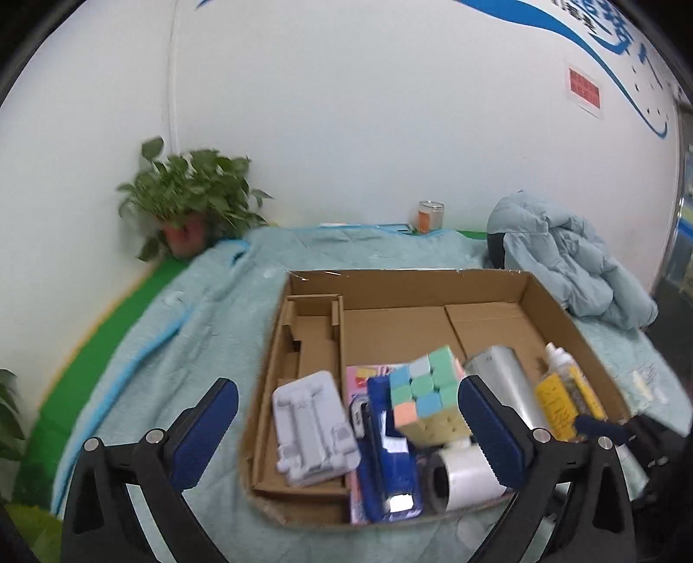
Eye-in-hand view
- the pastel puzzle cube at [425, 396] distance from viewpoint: 17.4 centimeters
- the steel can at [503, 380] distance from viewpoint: 22.0 centimeters
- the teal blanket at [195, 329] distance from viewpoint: 37.8 centimeters
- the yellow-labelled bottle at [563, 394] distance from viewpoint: 19.3 centimeters
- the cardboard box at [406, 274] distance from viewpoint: 41.3 centimeters
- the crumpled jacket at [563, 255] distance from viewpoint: 41.2 centimeters
